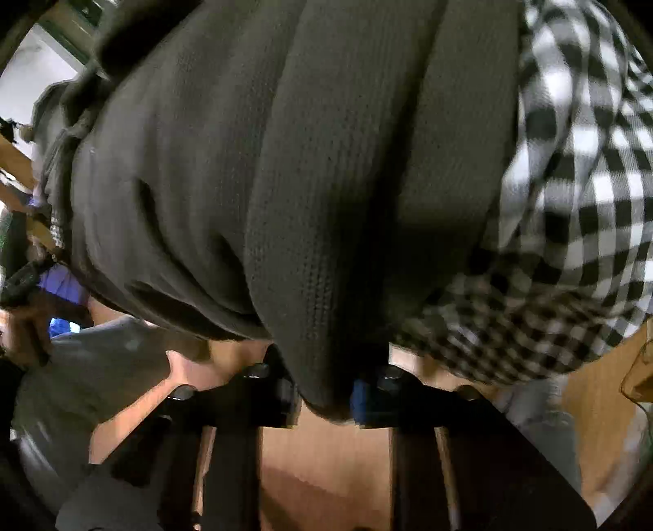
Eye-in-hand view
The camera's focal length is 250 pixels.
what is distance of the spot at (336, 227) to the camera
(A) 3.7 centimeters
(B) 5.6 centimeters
B
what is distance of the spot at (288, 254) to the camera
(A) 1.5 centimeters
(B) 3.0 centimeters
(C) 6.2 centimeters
C
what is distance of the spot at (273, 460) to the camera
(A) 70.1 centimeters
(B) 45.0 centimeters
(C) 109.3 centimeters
B
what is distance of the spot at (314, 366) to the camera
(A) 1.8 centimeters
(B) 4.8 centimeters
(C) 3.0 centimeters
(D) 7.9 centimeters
D
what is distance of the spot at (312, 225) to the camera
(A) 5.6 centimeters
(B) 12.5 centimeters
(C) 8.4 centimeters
A
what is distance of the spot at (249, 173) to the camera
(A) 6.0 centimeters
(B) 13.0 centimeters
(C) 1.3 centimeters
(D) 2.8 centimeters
A
